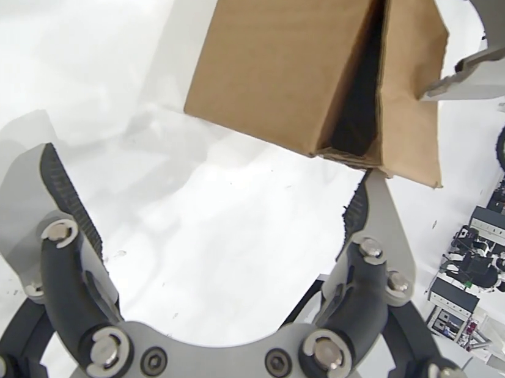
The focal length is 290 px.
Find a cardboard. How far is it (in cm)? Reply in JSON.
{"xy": [324, 44], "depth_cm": 10.2}
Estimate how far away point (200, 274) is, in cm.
20.8
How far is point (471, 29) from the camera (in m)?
0.396
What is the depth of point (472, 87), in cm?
10.9
